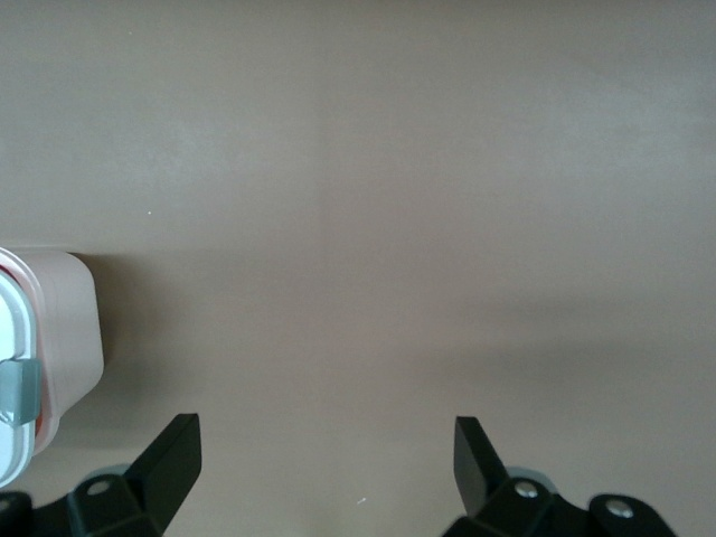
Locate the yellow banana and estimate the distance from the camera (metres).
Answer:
No yellow banana in view, so I can't say.
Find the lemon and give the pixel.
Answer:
This photo doesn't show any lemon.
